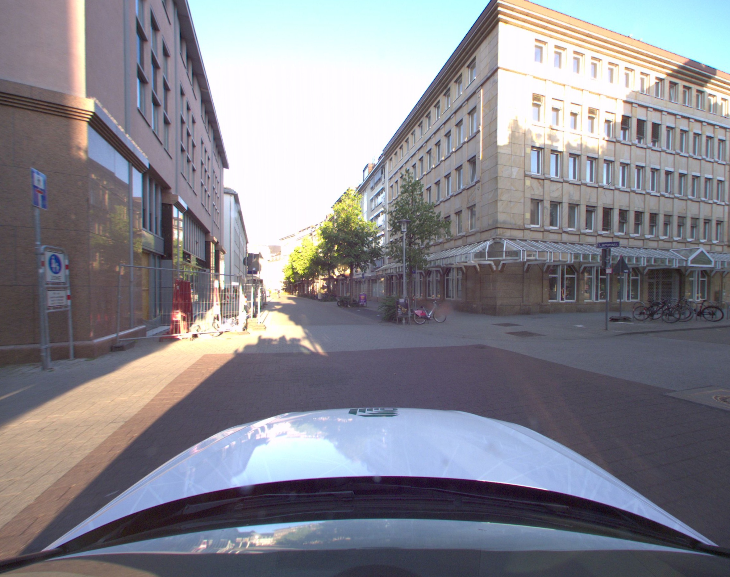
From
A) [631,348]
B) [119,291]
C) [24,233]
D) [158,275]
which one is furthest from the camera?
[158,275]

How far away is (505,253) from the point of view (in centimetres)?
1547

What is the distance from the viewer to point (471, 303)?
18.9 m

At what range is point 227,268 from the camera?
39732 mm

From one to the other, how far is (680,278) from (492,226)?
16551 mm

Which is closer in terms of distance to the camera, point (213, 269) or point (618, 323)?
point (618, 323)

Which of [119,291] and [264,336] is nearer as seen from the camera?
[119,291]

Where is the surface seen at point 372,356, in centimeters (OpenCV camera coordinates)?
(17, 160, 710)

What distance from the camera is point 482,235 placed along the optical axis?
17.9 m

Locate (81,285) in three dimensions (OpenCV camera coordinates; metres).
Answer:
(-6.06, -0.05, 6.50)

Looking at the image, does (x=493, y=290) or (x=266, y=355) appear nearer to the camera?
(x=266, y=355)

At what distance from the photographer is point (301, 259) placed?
5526 centimetres

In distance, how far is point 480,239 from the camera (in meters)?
18.0

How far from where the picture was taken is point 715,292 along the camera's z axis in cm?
2220

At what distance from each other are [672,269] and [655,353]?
808 inches

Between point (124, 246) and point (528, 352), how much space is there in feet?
36.2

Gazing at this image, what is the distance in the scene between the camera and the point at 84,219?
21.4ft

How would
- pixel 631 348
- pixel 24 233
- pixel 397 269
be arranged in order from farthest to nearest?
pixel 397 269 > pixel 631 348 > pixel 24 233

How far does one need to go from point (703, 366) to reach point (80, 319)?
1293 centimetres

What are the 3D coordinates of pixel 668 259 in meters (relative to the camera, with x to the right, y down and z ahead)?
(18.81, -1.77, 18.31)

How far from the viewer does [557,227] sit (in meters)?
18.1

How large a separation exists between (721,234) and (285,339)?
33032 mm

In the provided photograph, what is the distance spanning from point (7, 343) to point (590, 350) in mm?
13118
